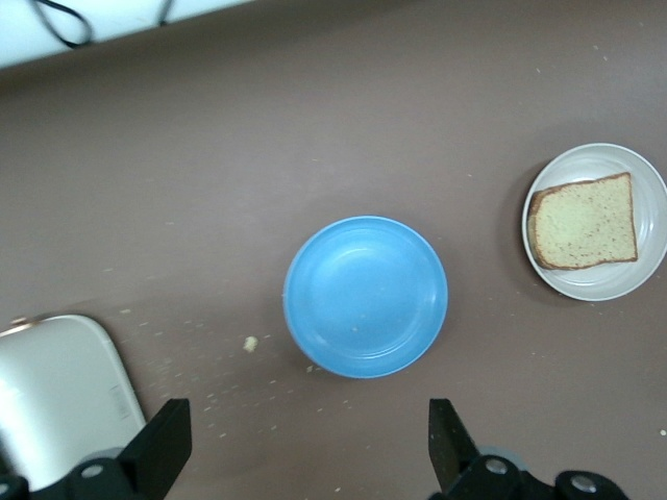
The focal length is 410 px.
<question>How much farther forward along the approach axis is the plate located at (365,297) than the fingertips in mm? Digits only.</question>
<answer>339</answer>
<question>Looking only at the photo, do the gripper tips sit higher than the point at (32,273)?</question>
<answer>no</answer>
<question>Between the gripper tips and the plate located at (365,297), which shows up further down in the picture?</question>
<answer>the gripper tips</answer>
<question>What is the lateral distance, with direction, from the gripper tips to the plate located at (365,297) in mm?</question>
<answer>right by 45</answer>
